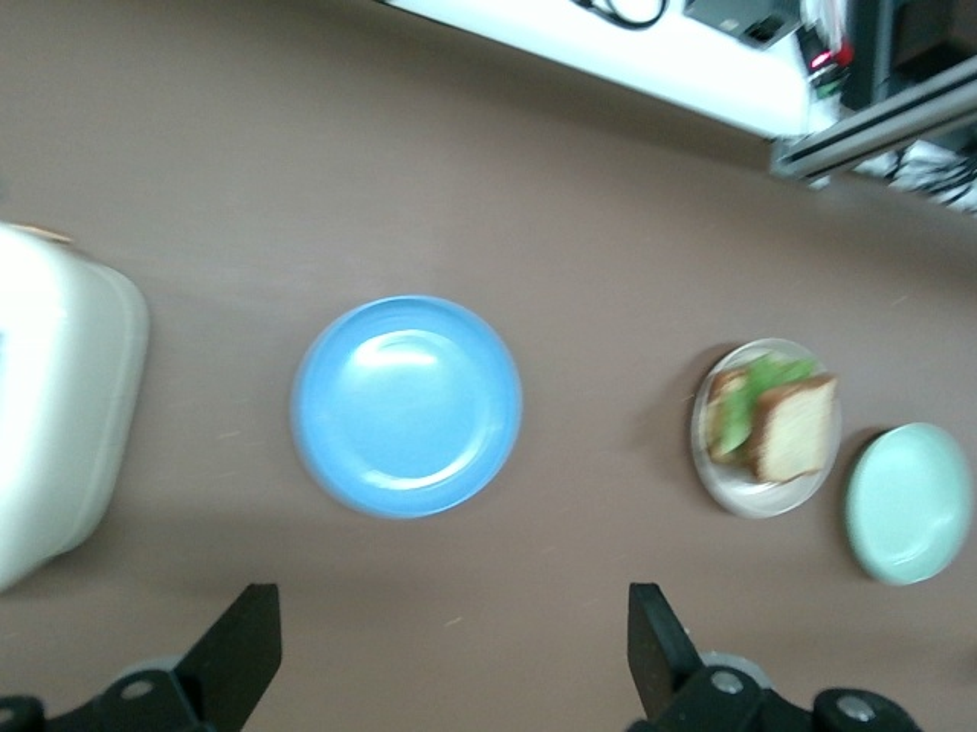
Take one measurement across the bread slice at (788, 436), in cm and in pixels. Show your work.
Actual span ~ 10.6 cm
Edges: (784, 480), (795, 382)
Apparent span = sqrt((795 - 784)**2 + (480 - 382)**2) = 99 px
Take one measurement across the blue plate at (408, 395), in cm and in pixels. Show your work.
Actual span ~ 20.0 cm
Edges: (406, 296), (406, 517)
Apparent span = 517 - 296 = 221 px
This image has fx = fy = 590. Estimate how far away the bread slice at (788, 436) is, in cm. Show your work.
Depth = focal length * actual span / apparent span = 590 * 10.6 / 99 = 63.2 cm
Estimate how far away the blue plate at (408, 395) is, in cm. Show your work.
Depth = focal length * actual span / apparent span = 590 * 20.0 / 221 = 53.4 cm
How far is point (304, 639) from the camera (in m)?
0.520
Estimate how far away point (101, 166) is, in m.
0.474
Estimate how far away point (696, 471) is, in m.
0.659
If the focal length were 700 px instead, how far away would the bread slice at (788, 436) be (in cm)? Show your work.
Depth = focal length * actual span / apparent span = 700 * 10.6 / 99 = 74.9 cm
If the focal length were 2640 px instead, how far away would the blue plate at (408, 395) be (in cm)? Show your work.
Depth = focal length * actual span / apparent span = 2640 * 20.0 / 221 = 238.9 cm
